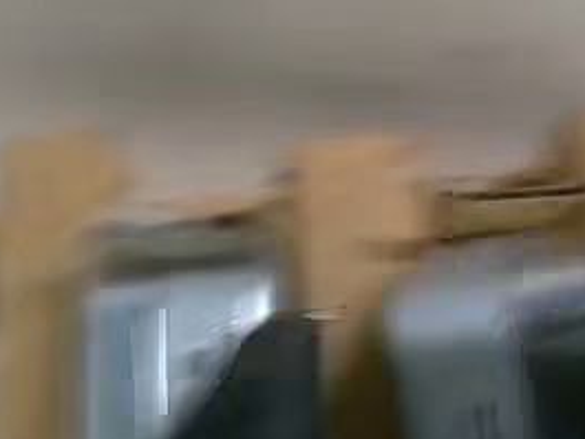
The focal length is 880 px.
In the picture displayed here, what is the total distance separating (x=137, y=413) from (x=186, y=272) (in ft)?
0.059

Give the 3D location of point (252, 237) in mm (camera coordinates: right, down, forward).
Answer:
(-5, 2, 112)

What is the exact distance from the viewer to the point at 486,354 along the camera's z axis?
9.6 centimetres

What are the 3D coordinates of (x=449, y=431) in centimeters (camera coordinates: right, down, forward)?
(1.7, 2.3, 9.3)

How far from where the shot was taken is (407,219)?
0.385 ft

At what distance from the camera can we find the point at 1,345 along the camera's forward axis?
0.116 m

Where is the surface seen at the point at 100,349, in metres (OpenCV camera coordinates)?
(-0.022, 0.015, 0.104)

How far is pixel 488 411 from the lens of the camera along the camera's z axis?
0.093 metres

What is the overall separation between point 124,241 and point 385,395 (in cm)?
3.9

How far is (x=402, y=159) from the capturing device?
12.3cm

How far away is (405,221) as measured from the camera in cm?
11.7

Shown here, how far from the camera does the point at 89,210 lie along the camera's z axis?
122mm

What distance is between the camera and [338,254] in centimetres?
11.6

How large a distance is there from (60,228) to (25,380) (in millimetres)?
21

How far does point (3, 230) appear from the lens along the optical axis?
12.4 cm

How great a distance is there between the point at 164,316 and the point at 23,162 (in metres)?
0.039
